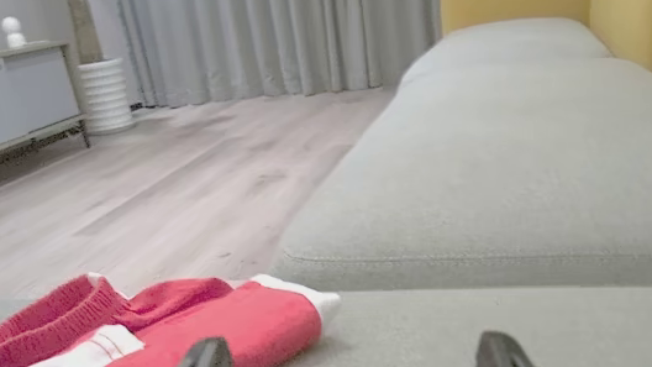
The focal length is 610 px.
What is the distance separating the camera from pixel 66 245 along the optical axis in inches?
69.87

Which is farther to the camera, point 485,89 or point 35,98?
point 35,98

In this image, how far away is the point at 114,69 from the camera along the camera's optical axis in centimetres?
338.2

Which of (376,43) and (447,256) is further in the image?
(376,43)

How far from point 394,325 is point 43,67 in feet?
9.41

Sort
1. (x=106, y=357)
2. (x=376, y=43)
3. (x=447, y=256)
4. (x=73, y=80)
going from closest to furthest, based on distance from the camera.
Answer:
(x=106, y=357) < (x=447, y=256) < (x=73, y=80) < (x=376, y=43)

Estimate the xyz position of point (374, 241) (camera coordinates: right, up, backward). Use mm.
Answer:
(48, -57, -599)

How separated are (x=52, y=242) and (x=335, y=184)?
1.34 meters

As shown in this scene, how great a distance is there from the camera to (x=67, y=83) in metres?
3.01

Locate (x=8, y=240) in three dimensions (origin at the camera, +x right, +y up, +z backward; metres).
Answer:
(-0.980, -0.176, -1.895)

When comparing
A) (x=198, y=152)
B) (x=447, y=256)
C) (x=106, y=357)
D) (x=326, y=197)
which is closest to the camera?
(x=106, y=357)

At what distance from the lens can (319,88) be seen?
12.713ft

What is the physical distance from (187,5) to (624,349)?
392.6 cm

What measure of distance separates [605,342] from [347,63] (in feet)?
11.72

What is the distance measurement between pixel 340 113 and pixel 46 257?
175.0 cm

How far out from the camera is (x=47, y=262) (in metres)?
1.65

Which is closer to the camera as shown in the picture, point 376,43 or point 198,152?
point 198,152

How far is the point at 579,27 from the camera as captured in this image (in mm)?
2183

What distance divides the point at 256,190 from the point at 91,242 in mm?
543

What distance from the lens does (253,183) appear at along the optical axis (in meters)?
2.14

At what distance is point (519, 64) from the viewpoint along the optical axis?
1399 millimetres

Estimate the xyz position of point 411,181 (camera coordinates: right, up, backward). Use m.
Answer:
(0.097, 0.002, -0.698)

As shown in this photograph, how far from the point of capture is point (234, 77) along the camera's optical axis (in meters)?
3.99
